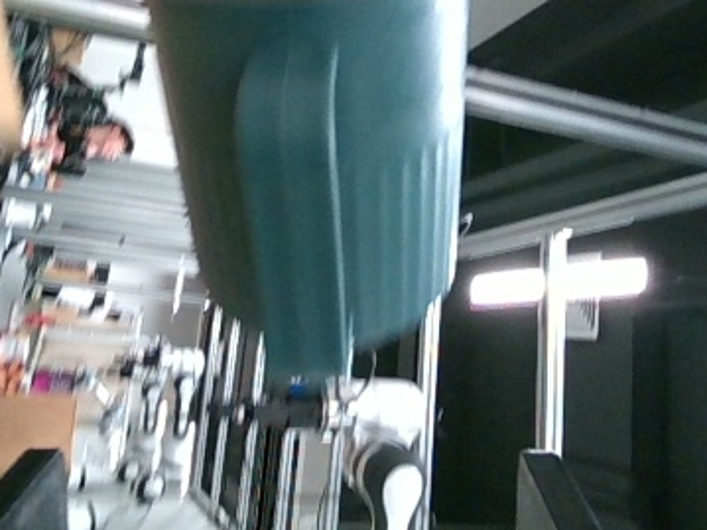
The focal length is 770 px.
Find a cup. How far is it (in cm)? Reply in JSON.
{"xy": [320, 144], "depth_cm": 15.8}
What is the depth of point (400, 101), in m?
0.173
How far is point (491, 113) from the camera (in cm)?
94.0
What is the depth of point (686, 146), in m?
1.040
